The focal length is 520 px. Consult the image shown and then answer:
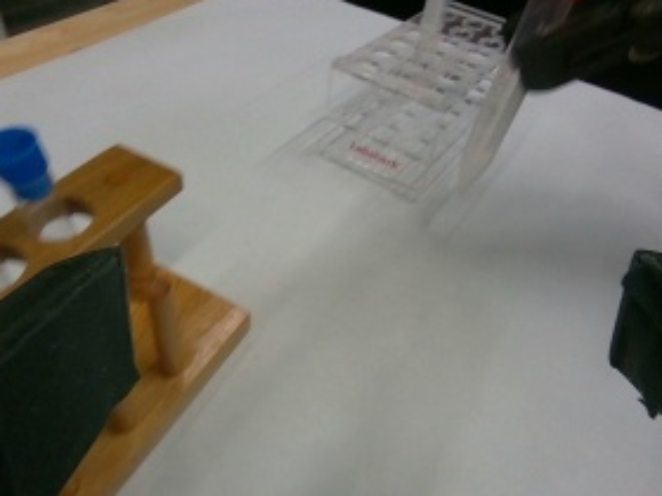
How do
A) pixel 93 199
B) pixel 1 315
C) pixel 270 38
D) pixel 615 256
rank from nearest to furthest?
pixel 1 315 → pixel 93 199 → pixel 615 256 → pixel 270 38

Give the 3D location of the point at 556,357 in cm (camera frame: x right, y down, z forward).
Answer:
(11.8, 5.8, 26.9)

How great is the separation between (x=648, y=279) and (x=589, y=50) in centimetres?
15.8

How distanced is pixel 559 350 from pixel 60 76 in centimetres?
40.9

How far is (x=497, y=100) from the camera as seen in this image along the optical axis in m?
0.231

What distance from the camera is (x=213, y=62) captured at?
1.479 ft

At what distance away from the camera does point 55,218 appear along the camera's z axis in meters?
0.174

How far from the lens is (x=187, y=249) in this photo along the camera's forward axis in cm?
29.4

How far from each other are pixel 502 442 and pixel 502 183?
7.97 inches

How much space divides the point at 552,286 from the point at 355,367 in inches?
5.33

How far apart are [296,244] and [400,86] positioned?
11.5 centimetres

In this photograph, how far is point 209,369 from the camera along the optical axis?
9.15 inches

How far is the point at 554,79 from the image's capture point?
0.213 m

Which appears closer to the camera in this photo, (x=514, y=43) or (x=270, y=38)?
(x=514, y=43)

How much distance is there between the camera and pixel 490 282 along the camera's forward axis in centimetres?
30.2

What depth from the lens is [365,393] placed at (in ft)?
0.796

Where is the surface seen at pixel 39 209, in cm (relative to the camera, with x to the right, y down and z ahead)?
(-9.5, -1.3, 16.5)

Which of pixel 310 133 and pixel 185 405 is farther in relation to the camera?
pixel 310 133

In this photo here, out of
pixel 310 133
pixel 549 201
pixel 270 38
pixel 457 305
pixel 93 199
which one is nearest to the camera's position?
pixel 93 199

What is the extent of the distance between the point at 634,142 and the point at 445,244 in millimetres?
232

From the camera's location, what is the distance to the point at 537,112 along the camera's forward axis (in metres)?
0.453

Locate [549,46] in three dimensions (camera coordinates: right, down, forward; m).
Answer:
(0.087, -0.080, 0.204)

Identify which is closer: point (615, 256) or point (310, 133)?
point (615, 256)
